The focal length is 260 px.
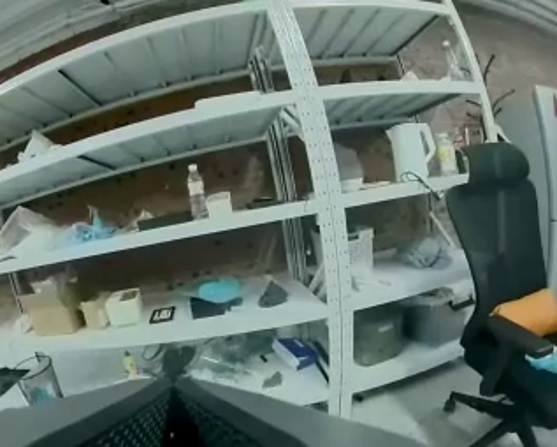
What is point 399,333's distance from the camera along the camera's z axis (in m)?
1.245

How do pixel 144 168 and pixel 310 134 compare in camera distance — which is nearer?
pixel 310 134

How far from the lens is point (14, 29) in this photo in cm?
109.1

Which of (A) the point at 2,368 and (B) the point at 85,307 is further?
(A) the point at 2,368

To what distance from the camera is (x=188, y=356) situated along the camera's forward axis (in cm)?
131.9

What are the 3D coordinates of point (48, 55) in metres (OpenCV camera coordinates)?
(-1.436, -1.249, 1.208)

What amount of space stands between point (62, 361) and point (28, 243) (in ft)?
3.106

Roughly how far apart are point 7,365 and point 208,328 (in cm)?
186.6

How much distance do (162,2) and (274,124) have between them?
3.585 feet

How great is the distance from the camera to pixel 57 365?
1.147 meters

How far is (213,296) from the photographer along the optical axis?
1012 mm

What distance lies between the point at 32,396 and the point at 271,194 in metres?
1.717

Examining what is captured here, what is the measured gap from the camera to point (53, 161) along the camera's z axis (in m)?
0.764

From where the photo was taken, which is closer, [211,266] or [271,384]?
[271,384]

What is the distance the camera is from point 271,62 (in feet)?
4.846

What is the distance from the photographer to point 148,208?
1.438 m

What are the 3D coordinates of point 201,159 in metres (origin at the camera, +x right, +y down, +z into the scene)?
(-0.428, -0.380, 1.488)
